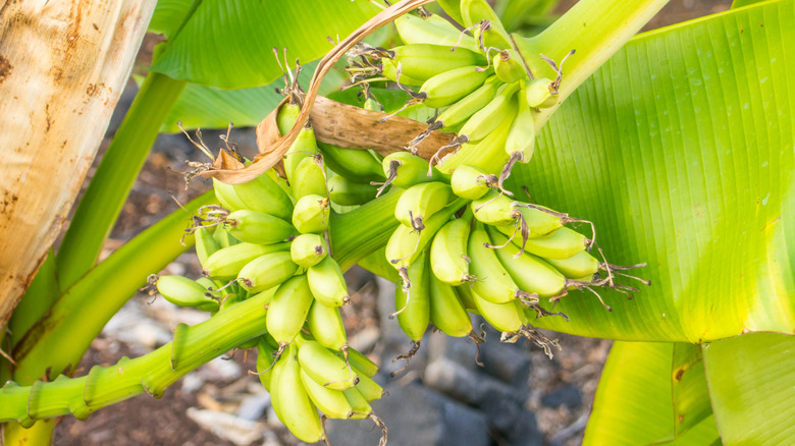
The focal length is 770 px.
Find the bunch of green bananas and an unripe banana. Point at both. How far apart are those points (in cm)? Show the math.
Bunch of green bananas: pixel (482, 255), depth ≈ 74.3 cm
Unripe banana: pixel (295, 400), depth ≈ 77.1 cm
Offset across the image ≈ 23.6 cm
Depth offset = 77.1 − 74.3 = 2.8 cm
Distance = √(offset across the image² + depth offset²) = √(23.6² + 2.8²) = 23.8 cm
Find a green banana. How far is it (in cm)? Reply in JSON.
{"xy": [433, 59], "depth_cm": 73.0}
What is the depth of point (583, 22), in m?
0.740
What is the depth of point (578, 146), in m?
0.901
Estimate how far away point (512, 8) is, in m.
1.114
